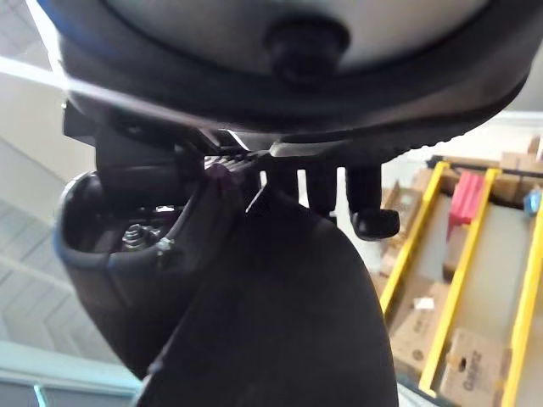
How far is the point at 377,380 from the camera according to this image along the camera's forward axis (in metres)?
0.088

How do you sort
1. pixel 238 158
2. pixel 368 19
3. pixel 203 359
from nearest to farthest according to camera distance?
pixel 368 19 → pixel 203 359 → pixel 238 158

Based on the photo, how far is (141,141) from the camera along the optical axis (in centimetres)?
6.1

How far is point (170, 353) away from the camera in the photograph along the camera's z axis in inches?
2.42

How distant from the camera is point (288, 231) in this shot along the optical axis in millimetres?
91

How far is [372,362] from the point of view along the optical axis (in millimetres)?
87

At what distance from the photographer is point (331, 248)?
3.72 inches

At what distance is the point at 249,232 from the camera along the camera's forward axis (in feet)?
0.276

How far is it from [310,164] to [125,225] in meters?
0.073

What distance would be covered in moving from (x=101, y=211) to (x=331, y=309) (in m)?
0.073

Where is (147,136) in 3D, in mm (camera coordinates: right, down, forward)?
(-31, -17, 60)

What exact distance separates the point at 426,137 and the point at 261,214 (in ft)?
0.180

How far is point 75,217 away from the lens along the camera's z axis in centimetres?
6.2

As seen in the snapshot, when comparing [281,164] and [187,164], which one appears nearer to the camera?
[187,164]

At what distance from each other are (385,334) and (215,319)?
0.067 m

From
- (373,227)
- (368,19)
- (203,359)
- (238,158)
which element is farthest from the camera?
(373,227)

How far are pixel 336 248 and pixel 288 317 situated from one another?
0.104 ft

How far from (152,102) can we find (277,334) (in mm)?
67

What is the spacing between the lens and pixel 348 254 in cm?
9.7

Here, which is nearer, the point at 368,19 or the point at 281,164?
the point at 368,19

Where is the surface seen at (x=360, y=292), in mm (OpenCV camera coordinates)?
(30, 31, 93)

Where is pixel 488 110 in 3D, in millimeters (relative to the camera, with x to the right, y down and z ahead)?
(50, -23, 61)

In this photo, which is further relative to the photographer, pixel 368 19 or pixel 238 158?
pixel 238 158
